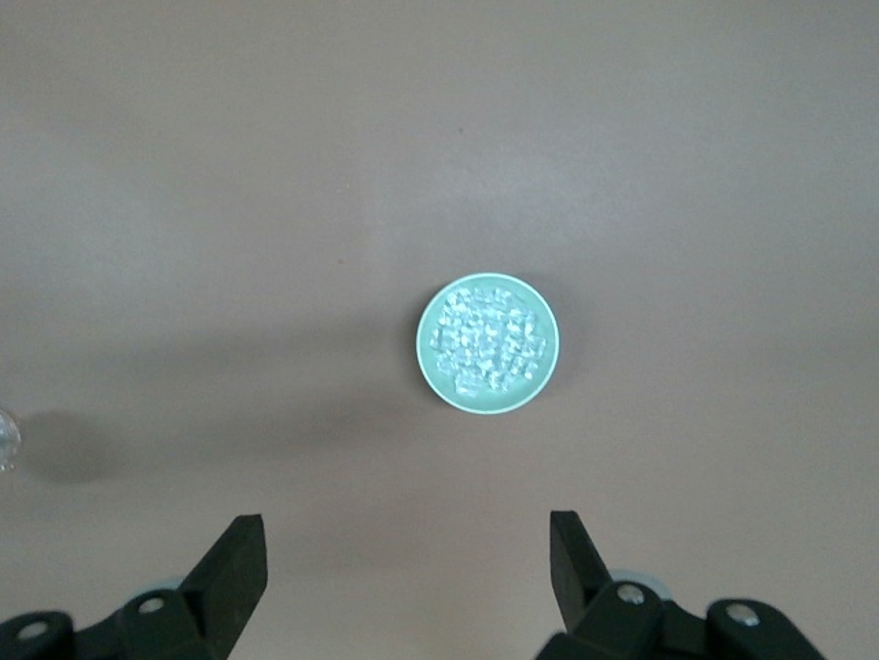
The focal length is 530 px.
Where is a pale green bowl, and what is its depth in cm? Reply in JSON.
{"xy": [488, 343], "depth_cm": 53.4}
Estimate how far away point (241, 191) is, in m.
0.532
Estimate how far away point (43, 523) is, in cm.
58.0
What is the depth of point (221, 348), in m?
0.554
